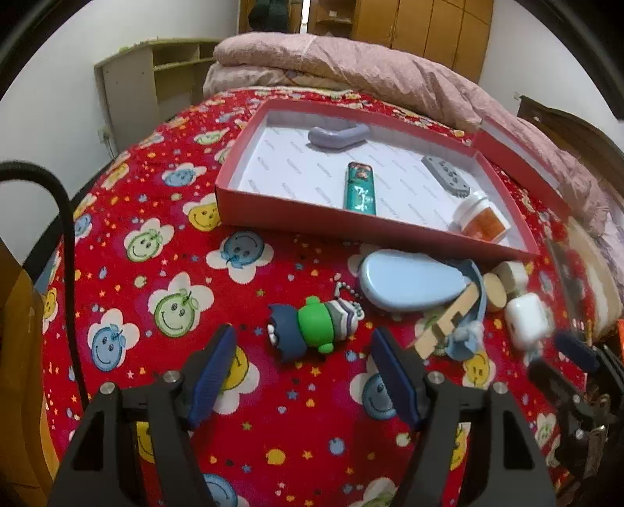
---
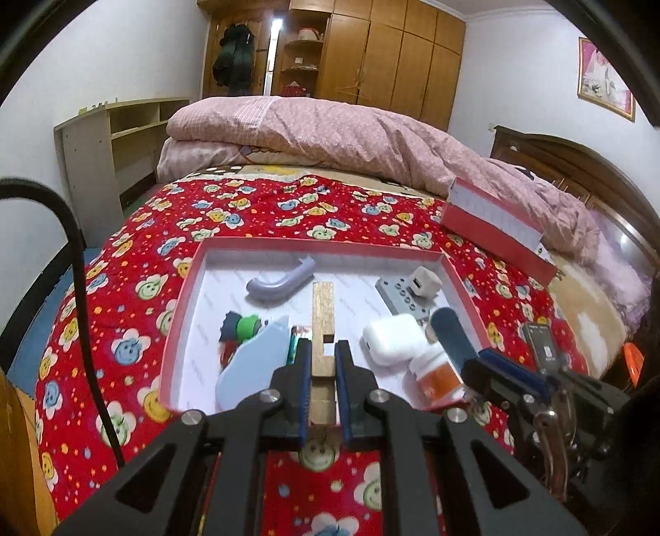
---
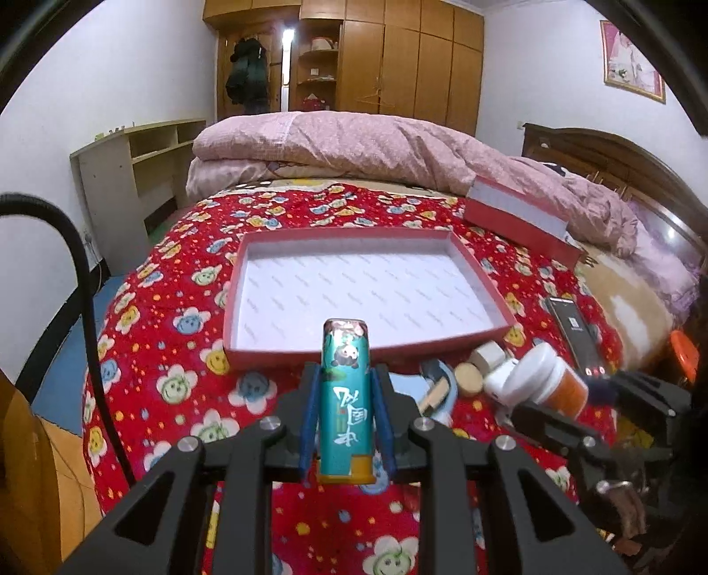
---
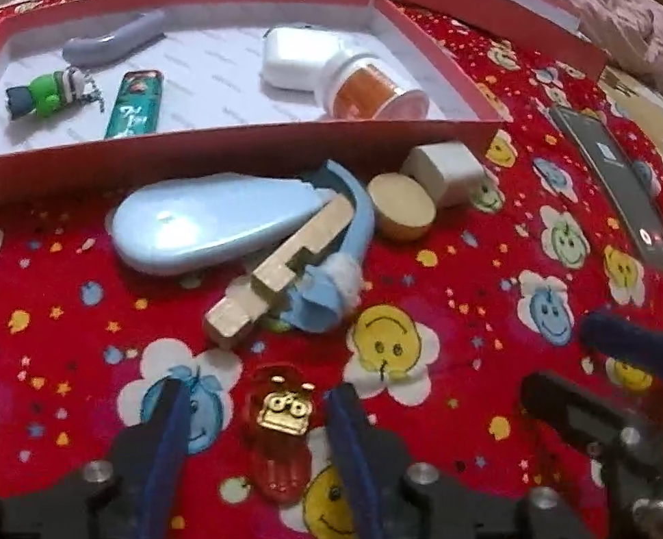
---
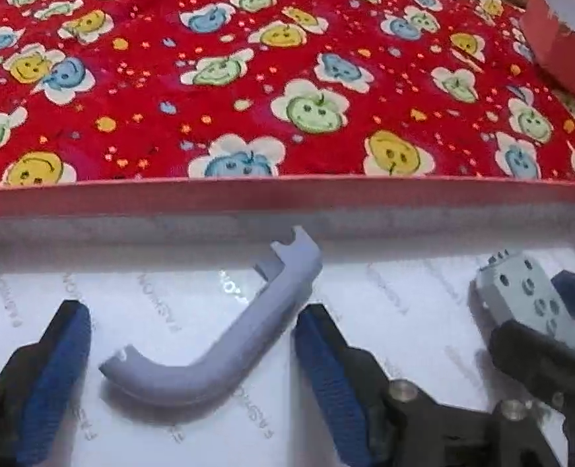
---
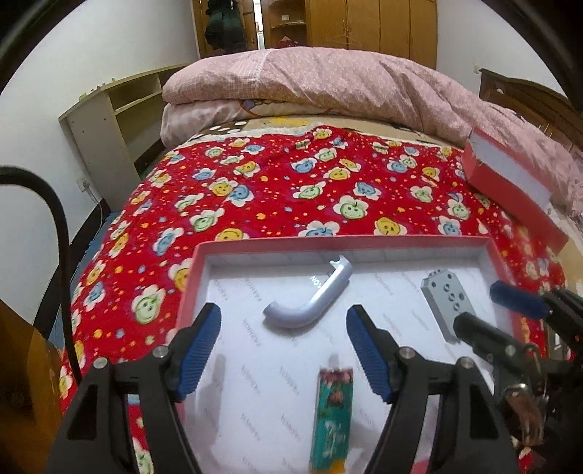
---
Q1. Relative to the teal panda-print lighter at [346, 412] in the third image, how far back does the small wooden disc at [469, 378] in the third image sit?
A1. about 4.4 inches

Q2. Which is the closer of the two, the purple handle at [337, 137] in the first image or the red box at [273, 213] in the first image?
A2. the red box

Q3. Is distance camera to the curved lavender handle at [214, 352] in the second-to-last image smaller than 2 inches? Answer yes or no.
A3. no

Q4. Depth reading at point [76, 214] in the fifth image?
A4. about 4.3 inches

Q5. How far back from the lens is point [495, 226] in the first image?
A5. about 5.5 inches

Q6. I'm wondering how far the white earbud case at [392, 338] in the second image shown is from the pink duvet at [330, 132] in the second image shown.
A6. about 25.9 inches

